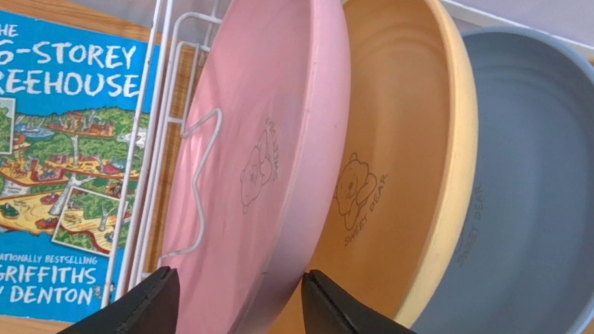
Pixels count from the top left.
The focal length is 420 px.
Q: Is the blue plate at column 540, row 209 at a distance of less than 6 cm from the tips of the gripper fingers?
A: no
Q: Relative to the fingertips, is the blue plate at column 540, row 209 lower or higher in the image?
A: higher
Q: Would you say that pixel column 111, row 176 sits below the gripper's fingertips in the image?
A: no
